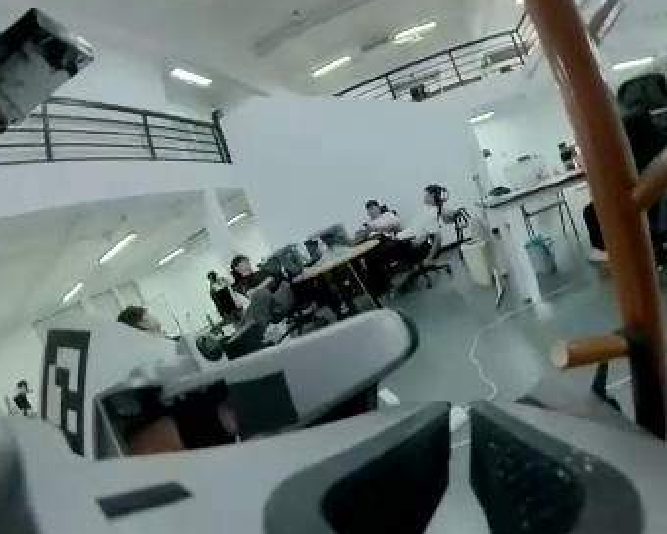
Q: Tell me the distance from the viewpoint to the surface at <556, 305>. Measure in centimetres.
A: 166.8 cm
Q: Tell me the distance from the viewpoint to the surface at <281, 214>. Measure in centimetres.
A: 508.2 cm
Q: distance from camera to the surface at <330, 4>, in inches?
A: 205.2 in
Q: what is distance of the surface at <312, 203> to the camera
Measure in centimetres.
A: 481.1 cm
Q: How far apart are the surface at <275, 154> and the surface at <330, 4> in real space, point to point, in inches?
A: 141.9 in
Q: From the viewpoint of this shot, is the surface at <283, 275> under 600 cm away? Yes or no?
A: yes
